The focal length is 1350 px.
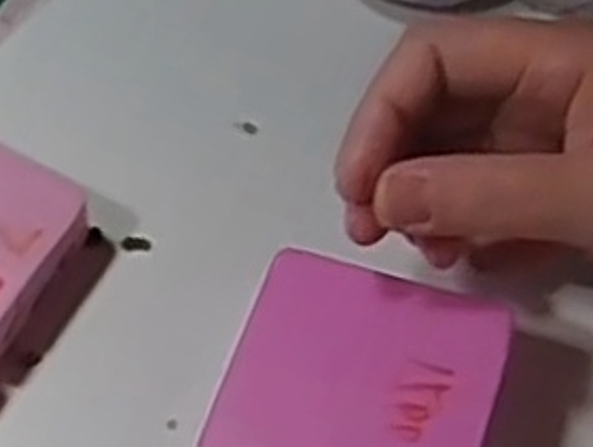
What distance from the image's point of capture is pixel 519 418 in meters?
0.40

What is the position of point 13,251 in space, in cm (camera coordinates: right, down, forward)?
(-7.9, 0.8, 37.5)

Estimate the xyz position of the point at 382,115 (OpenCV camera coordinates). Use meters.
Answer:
(0.021, -0.027, 0.343)

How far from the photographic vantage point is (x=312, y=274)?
14.75 inches

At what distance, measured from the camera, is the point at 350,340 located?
14.33 inches

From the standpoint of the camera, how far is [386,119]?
0.34 m

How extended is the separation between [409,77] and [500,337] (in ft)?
0.24

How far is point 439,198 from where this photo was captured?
33.9cm

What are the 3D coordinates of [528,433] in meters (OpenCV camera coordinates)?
(0.066, 0.060, 0.394)

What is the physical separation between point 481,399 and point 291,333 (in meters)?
0.05

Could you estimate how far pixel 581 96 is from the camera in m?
0.34

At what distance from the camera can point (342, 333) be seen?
365 mm

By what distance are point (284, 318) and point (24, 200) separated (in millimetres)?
83

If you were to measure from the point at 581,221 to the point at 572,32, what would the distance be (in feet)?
0.16

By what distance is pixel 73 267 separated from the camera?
399 mm

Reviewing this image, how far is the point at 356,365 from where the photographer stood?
1.177 ft
